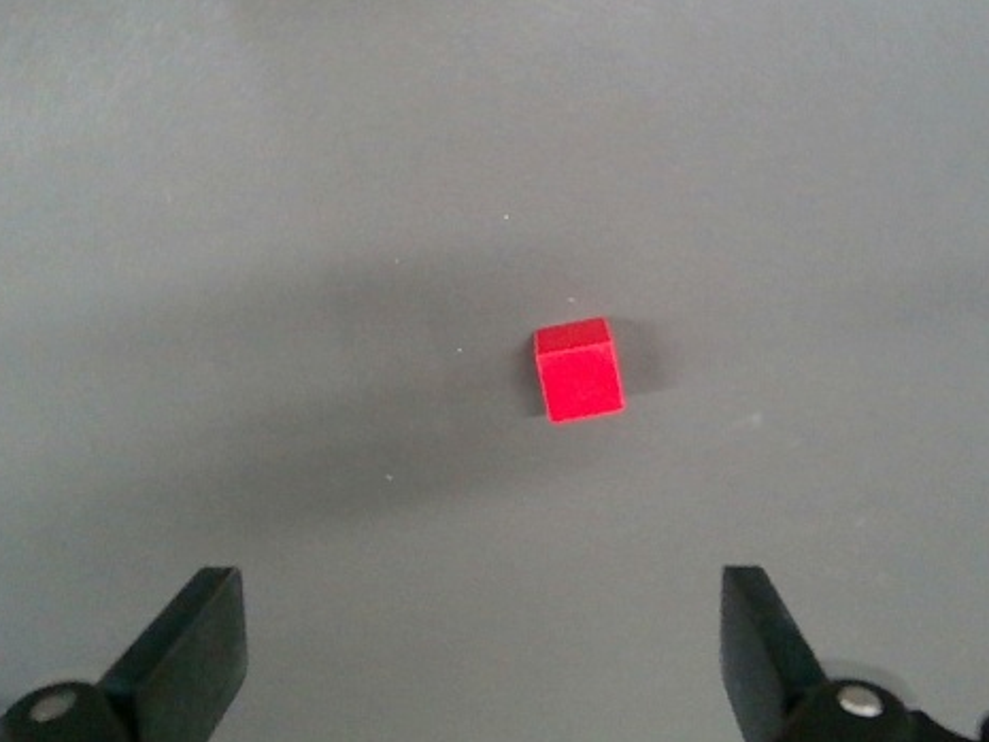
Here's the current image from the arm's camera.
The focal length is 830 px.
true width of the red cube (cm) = 3.7
